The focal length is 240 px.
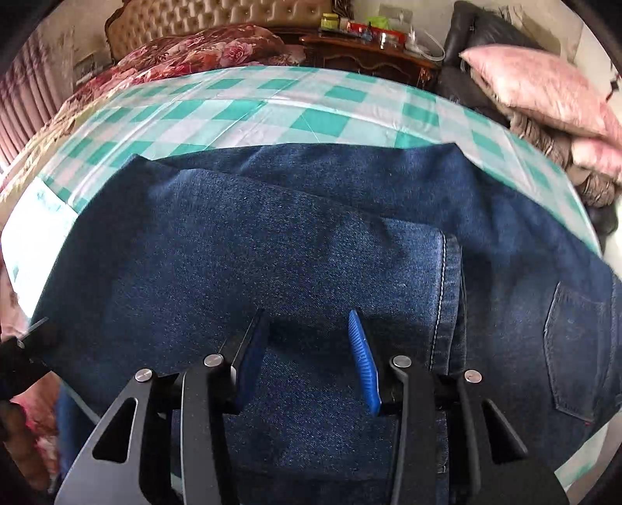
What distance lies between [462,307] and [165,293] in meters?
0.178

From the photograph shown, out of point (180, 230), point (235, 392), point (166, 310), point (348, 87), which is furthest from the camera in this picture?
point (348, 87)

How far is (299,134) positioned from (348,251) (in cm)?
15.5

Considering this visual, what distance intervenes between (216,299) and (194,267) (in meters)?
0.027

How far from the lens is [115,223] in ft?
0.483

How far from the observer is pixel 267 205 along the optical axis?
0.151m

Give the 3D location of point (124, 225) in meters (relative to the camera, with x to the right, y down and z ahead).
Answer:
(-0.150, -0.027, 0.147)

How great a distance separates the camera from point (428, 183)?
16.9cm

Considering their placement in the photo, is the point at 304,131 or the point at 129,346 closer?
the point at 129,346

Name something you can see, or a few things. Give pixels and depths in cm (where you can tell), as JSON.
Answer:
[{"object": "jeans", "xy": [311, 233], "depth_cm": 14.3}, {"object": "pink cushion", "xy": [544, 89]}]

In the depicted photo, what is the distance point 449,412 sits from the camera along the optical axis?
61 millimetres

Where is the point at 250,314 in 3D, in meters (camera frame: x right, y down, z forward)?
(-0.033, 0.029, 0.121)

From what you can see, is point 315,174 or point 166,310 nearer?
point 166,310

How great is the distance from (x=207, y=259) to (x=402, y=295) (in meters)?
0.115

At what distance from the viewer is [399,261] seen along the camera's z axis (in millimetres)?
135

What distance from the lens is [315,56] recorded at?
0.724 m

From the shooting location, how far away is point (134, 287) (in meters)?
0.126

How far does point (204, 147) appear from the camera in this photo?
0.217 m
